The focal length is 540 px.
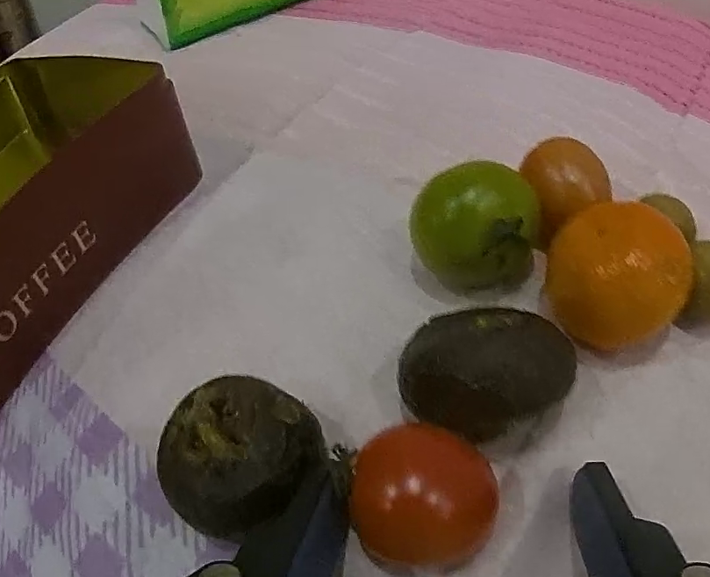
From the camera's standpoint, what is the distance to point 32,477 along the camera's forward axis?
5.36 inches

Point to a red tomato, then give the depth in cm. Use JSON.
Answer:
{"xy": [426, 494], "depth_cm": 9.7}

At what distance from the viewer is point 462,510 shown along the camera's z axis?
0.097 metres

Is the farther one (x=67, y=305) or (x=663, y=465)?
(x=67, y=305)

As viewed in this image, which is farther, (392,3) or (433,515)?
(392,3)

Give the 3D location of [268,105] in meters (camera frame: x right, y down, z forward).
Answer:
(-0.043, -0.086, 0.244)

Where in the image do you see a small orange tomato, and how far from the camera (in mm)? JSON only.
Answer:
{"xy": [566, 177], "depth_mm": 146}

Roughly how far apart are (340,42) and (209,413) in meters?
0.236

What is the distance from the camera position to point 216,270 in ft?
0.579

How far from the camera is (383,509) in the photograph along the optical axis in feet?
0.323

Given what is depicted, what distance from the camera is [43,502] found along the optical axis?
0.130 meters

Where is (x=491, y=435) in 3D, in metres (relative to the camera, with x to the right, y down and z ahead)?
(0.030, 0.032, 0.114)

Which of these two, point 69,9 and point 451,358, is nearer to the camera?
point 451,358

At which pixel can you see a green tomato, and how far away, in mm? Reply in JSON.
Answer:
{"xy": [474, 226], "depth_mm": 137}

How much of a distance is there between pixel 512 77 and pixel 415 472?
0.669 ft

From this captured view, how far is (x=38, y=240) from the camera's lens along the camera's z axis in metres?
0.154

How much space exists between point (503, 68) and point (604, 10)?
122mm

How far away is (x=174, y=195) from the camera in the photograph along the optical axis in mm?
202

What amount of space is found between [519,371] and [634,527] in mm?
41

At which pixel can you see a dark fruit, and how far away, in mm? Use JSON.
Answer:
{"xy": [237, 454], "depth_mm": 107}

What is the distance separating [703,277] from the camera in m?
0.125
